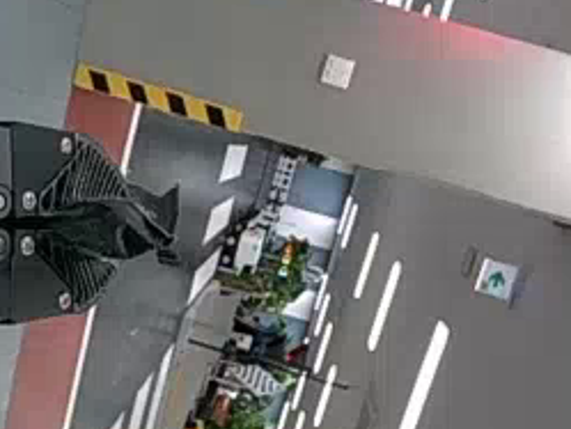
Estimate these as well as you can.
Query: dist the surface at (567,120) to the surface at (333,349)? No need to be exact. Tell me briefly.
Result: The distance from the surface at (567,120) to the surface at (333,349) is 6.1 m.
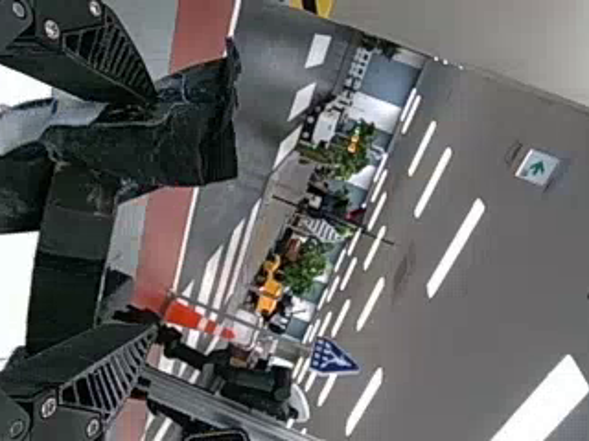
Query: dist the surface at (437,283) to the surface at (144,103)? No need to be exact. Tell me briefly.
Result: The distance from the surface at (437,283) to the surface at (144,103) is 4.9 m.
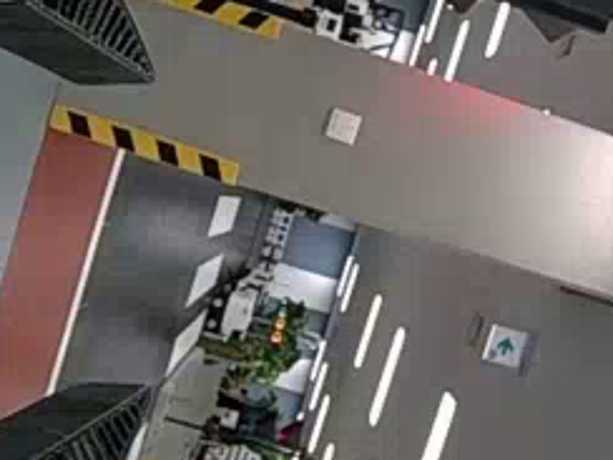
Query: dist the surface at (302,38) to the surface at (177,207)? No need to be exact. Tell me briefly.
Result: The distance from the surface at (302,38) to the surface at (177,207) is 2.5 m.
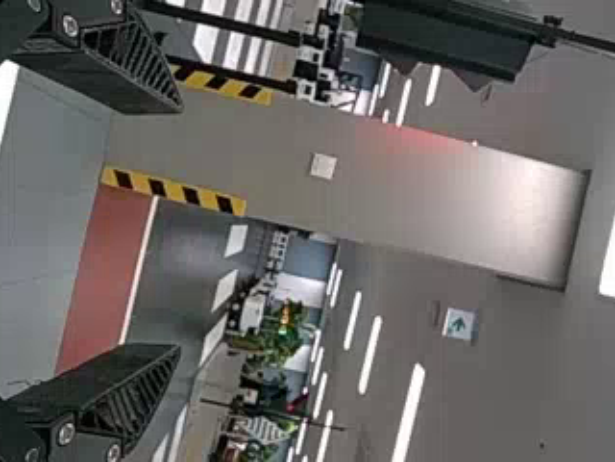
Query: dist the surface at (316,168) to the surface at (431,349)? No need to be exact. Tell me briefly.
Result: The distance from the surface at (316,168) to the surface at (431,349) is 2.6 m.
